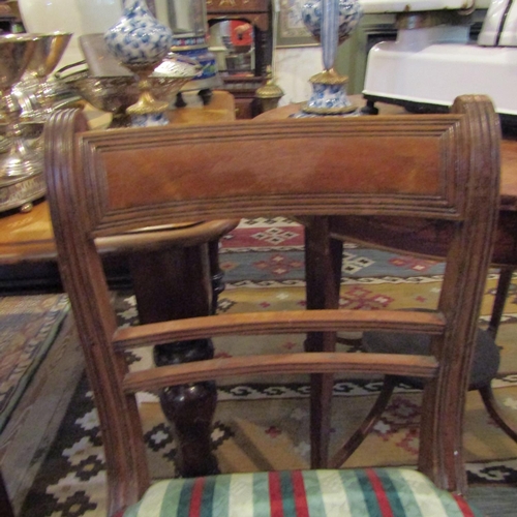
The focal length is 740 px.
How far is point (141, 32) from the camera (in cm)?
90.2
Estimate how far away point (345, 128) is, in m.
0.747
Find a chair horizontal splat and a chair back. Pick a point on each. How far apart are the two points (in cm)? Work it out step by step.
Chair horizontal splat: at (277, 325), depth ≈ 79.3 cm
Chair back: at (274, 186), depth ≈ 75.9 cm
Gap in the image plane ≈ 14.5 cm
Depth gap = 79.3 - 75.9 = 3.4 cm
Distance = sqrt(gap in the image plane^2 + depth gap^2) = sqrt(14.5^2 + 3.4^2) = 14.9 cm
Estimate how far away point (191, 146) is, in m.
0.748
